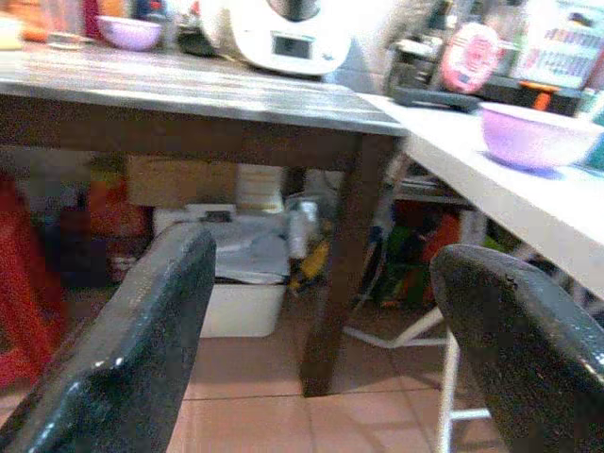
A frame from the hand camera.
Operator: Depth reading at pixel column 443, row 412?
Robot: Approximately 80.4cm.
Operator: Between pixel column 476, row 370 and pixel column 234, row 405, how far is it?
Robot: Somewhere around 95.7cm.
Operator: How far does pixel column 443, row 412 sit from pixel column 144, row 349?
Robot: Around 89.1cm, point to point.
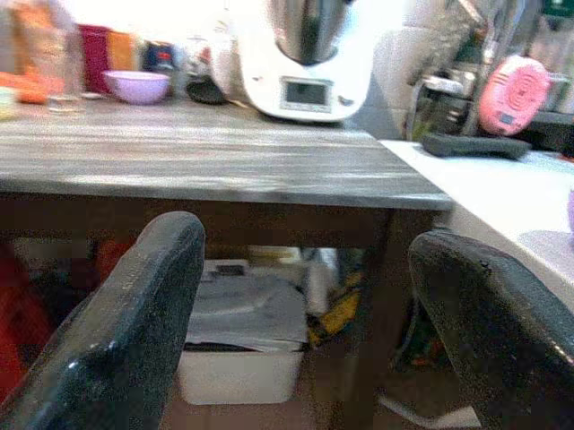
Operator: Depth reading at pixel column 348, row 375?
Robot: Approximately 65.7cm.
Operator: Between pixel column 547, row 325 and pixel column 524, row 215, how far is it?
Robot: Somewhere around 44.8cm.
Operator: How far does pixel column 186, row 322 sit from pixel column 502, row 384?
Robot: Around 6.9cm, point to point.
